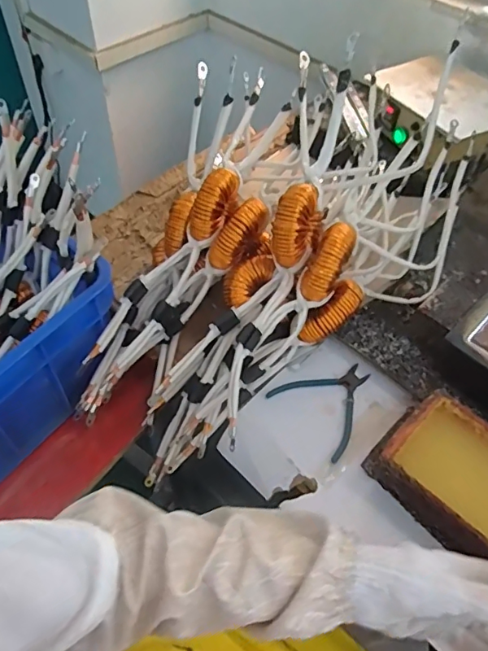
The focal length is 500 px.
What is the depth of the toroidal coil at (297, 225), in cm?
66.6
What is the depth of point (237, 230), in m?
0.69
